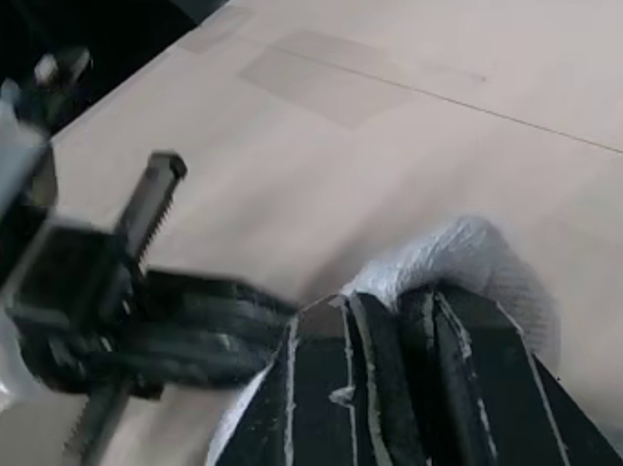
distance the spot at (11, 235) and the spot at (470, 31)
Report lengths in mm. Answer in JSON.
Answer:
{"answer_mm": 260}
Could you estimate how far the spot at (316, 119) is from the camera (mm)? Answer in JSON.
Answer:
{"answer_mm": 386}
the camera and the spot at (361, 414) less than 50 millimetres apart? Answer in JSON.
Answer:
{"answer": false}
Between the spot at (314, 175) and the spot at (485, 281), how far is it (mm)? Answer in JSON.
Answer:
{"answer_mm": 251}
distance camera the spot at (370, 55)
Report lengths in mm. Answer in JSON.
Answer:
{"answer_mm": 408}
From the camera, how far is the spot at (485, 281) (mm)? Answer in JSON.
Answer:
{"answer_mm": 98}
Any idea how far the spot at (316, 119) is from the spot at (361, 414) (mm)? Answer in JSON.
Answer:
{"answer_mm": 330}
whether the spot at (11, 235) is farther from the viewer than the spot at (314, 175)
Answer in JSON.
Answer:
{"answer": false}
